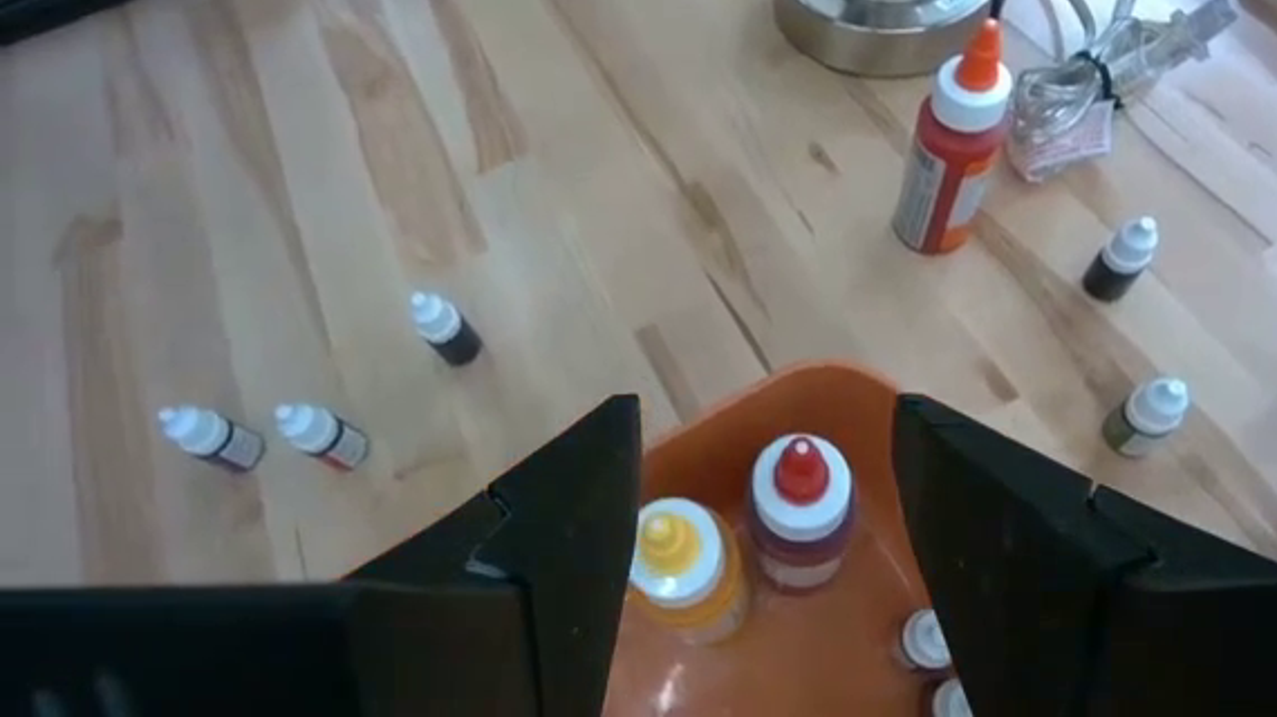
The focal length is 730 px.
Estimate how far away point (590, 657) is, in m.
0.078
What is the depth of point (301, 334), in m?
0.355
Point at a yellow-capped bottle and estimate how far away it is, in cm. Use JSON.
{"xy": [684, 579], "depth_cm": 19.1}
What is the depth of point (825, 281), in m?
0.343
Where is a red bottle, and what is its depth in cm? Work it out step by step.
Position in the image: (964, 122)
Edges: (916, 125), (1001, 148)
Size in pixels = √((1001 - 916)² + (148 - 125)²) = 88 px
True size ≈ 3.3 cm
Distance from the camera = focal length · true size / size in pixels = 730 · 3.3 / 88 = 27.4 cm
